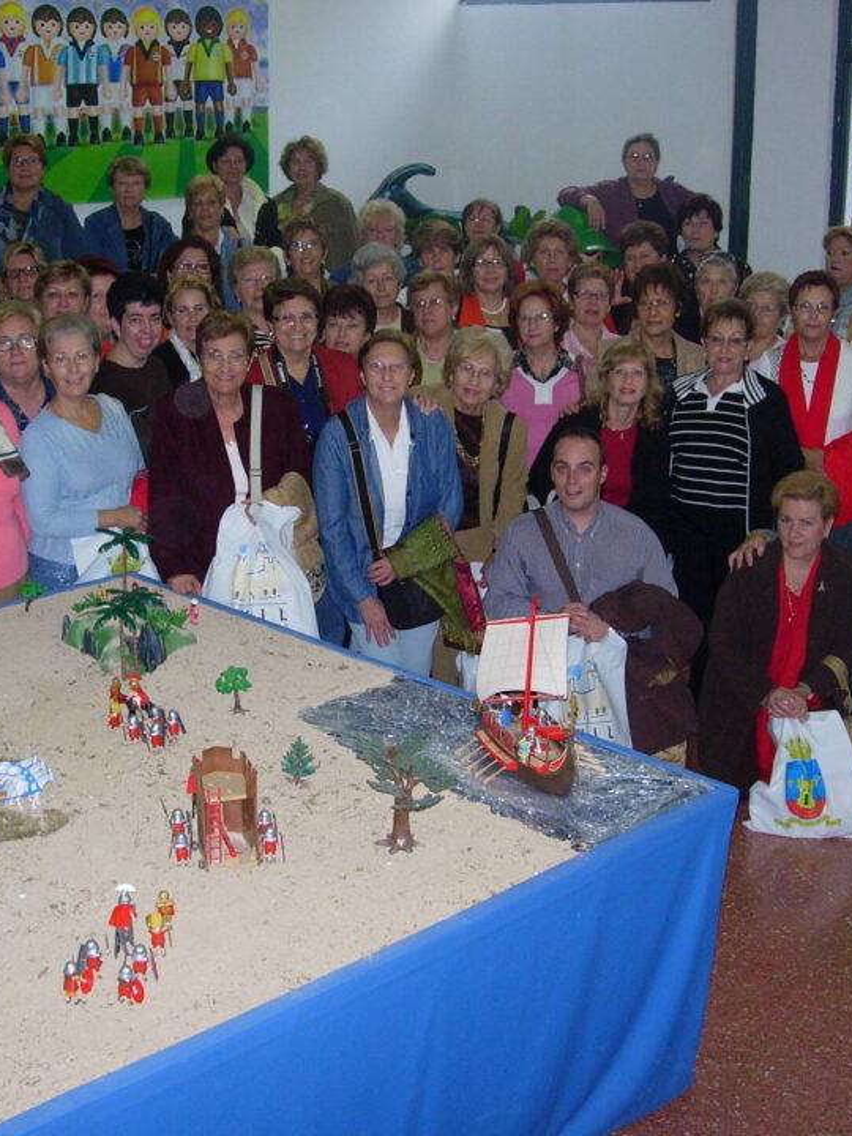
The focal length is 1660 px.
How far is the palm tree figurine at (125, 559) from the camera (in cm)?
463.7
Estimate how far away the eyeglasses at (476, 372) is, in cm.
498.9
